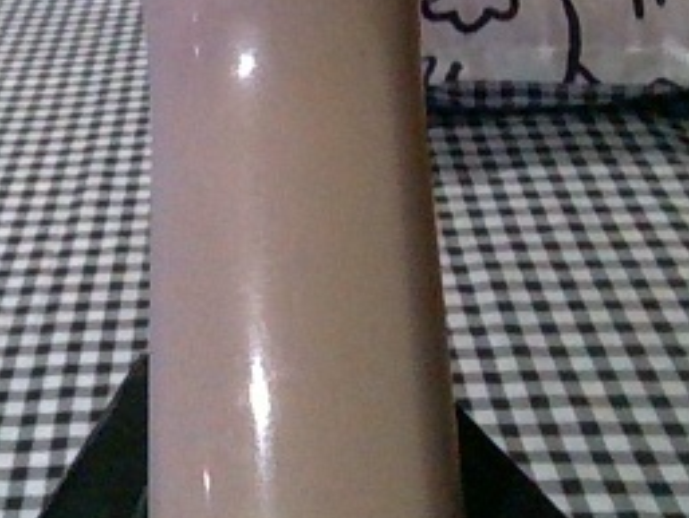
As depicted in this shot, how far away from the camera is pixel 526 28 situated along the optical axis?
0.796m

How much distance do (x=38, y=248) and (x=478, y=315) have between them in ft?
1.031

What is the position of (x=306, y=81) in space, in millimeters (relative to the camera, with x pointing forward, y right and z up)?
(85, -3, 14)

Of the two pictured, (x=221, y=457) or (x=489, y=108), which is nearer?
(x=221, y=457)

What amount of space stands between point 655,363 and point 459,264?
13.7cm

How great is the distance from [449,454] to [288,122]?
28mm

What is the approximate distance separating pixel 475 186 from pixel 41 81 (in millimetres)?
426

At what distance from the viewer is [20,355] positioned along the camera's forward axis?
0.673 metres

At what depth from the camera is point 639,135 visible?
0.853 meters

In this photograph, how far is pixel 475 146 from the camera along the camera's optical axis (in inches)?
33.17

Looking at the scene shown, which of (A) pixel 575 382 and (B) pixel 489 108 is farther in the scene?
(B) pixel 489 108

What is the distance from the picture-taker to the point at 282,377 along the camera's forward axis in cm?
7.8

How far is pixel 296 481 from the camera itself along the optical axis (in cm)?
7.5

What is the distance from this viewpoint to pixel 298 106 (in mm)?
84

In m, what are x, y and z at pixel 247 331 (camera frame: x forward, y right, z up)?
(0.079, -0.007, -0.005)

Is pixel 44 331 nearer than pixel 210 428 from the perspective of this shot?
No

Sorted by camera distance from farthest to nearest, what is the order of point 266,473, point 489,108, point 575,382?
1. point 489,108
2. point 575,382
3. point 266,473

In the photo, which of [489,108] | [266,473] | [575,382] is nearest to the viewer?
[266,473]

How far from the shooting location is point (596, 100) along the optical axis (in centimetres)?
85.3

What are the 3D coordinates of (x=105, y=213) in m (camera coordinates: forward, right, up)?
(0.797, -0.181, 0.034)

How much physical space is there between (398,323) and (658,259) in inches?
26.80

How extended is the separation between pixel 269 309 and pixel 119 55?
973 mm

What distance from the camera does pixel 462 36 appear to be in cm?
80.3
